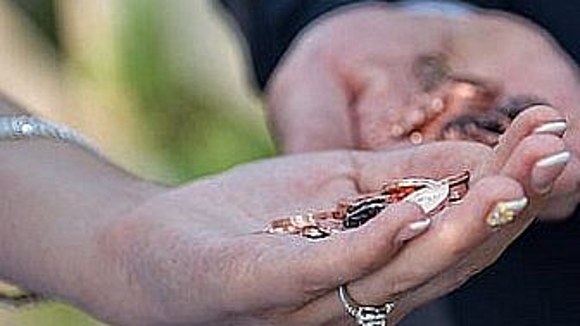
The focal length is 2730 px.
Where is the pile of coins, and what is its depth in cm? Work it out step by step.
Pixel: (375, 206)
Edge pixels: (270, 231), (470, 181)
Apparent size = √((470 - 270)² + (231 - 181)²) = 206 px
Real size ≈ 7.0 cm
Depth = focal length × real size / apparent size = 2730 × 7.0 / 206 = 92.8 cm
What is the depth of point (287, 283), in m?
0.89
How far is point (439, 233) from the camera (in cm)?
87.8
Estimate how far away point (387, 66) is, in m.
1.05
